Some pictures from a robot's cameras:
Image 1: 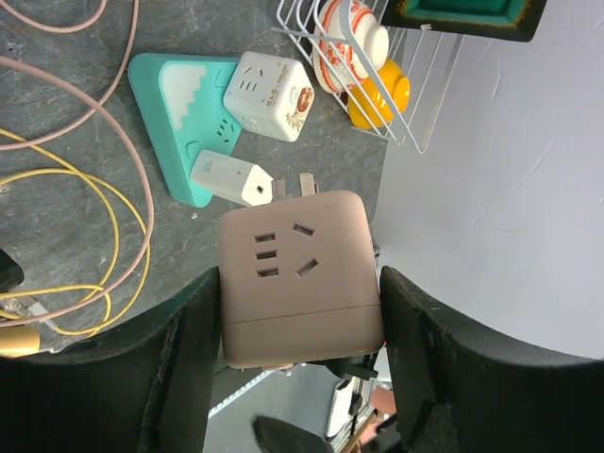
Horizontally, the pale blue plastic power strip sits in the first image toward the left.
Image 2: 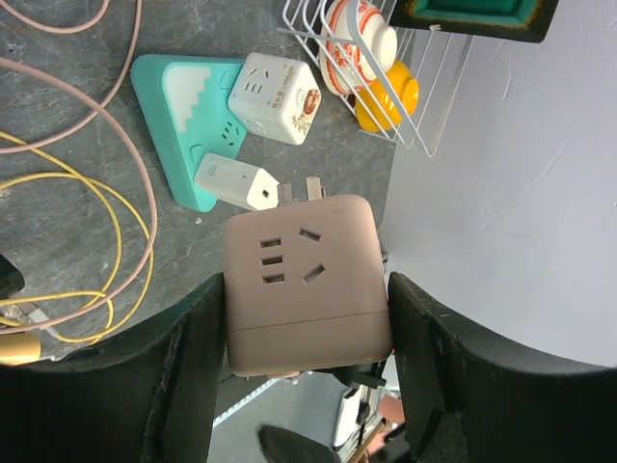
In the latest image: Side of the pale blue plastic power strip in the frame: left.
